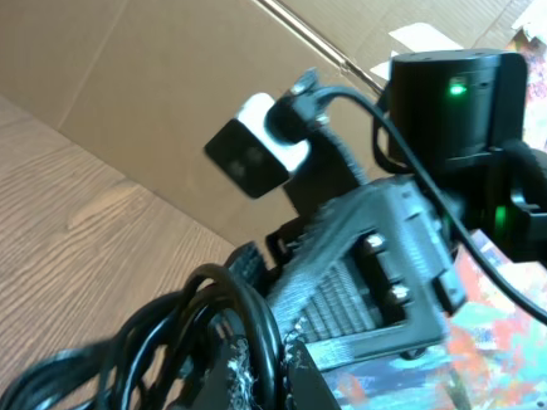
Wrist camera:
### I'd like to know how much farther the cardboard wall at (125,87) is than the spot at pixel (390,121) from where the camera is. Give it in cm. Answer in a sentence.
It's 54.9 centimetres deeper.

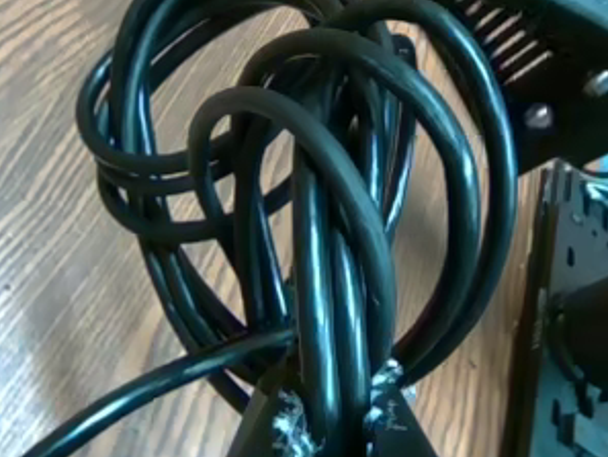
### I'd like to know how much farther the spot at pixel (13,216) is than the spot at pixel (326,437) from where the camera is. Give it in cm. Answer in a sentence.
It's 20.5 centimetres deeper.

